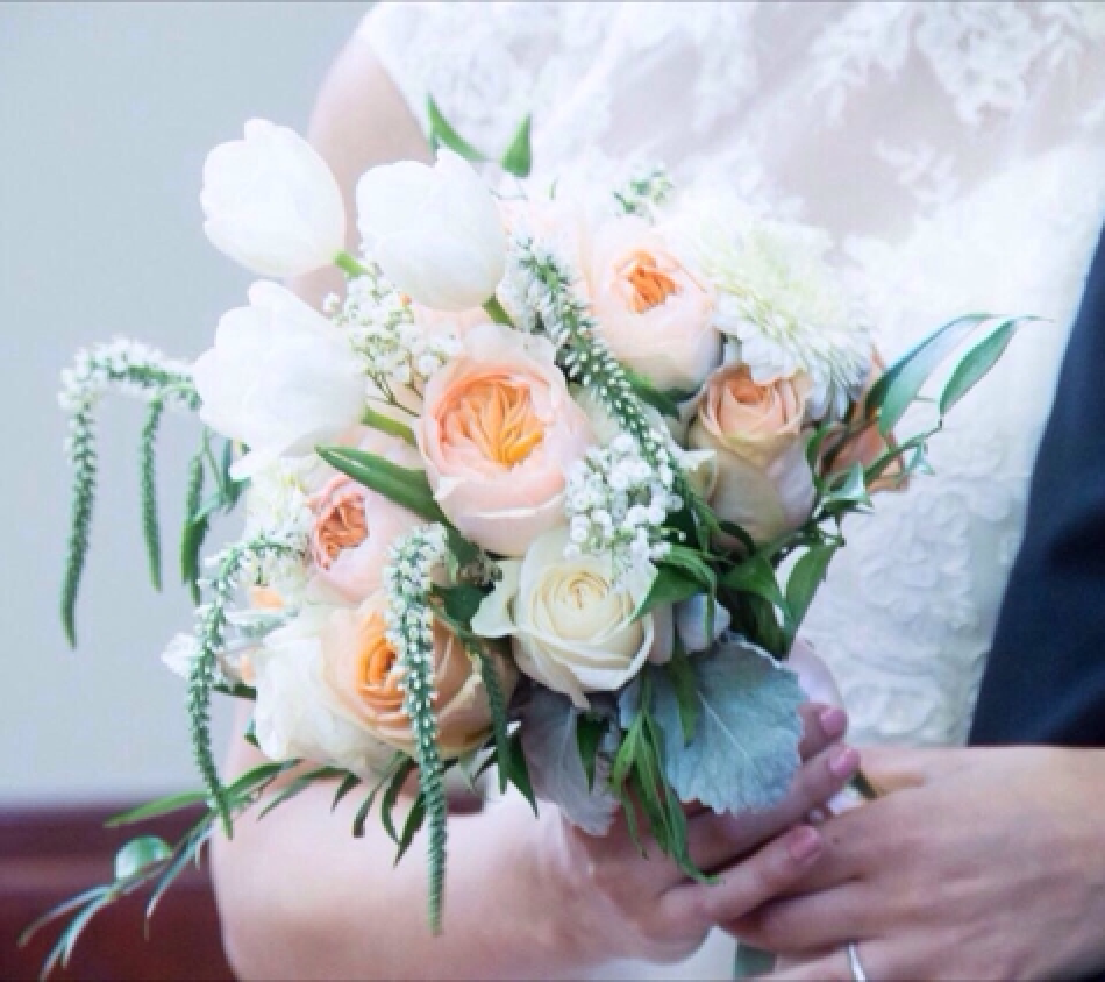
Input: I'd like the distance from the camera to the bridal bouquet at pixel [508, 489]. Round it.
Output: 69 cm.
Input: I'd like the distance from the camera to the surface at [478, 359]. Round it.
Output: 71 cm.
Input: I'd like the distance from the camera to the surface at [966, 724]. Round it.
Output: 99 cm.
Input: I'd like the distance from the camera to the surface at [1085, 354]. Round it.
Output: 93 cm.
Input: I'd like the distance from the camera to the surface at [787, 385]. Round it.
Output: 74 cm.
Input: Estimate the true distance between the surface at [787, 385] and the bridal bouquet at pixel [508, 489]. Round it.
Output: 11 cm.
